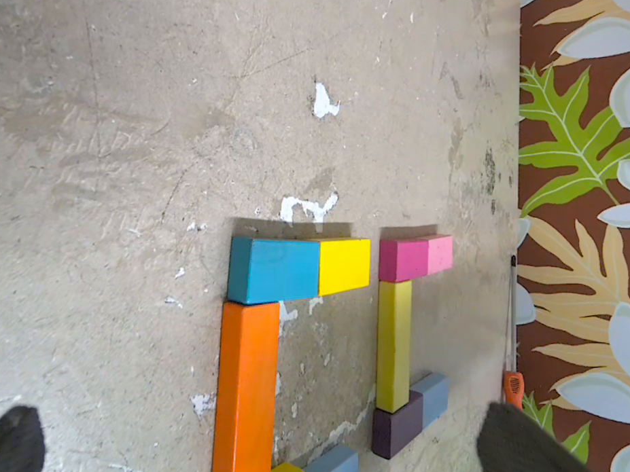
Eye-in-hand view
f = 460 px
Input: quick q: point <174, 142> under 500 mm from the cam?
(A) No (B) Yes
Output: (B) Yes
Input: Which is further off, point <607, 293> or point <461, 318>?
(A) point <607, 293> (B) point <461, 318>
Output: (A) point <607, 293>
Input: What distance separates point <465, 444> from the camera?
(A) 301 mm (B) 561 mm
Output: (B) 561 mm
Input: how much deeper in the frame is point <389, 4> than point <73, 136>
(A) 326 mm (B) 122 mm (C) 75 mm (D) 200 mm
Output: (D) 200 mm
